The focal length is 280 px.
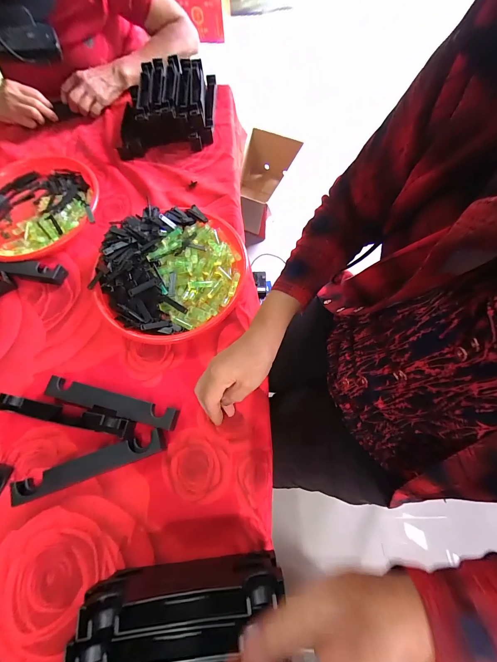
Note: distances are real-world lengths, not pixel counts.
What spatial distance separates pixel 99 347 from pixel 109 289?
95 mm

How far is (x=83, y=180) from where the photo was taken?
56.3 cm

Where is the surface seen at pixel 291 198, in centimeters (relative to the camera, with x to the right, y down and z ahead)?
(18.1, -55.9, 118.3)

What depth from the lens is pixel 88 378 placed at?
431 mm

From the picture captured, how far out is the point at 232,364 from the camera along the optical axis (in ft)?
1.11

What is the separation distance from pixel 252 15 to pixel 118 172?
2.20 m

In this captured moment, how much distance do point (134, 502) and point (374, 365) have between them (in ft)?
1.19

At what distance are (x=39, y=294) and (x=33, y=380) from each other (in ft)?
0.50

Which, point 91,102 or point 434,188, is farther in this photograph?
point 91,102

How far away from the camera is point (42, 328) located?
1.536ft

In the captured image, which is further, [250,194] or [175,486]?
[250,194]

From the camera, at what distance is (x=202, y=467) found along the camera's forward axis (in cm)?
38.0

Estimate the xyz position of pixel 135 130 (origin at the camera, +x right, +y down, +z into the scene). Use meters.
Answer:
(-0.229, -0.406, 0.568)

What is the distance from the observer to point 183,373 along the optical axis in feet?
1.41

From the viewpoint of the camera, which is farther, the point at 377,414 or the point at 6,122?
the point at 6,122

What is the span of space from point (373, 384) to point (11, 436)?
51.1 cm

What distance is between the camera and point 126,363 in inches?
17.22

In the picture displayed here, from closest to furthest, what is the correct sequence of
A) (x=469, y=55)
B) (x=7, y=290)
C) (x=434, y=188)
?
(x=469, y=55) < (x=434, y=188) < (x=7, y=290)

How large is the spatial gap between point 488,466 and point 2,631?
553mm

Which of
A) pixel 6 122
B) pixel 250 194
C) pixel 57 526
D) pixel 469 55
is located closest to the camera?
pixel 469 55

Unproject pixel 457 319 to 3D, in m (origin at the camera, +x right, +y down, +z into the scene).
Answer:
(0.171, -0.010, 0.230)

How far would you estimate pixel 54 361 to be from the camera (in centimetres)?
44.6

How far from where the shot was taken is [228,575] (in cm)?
29.3
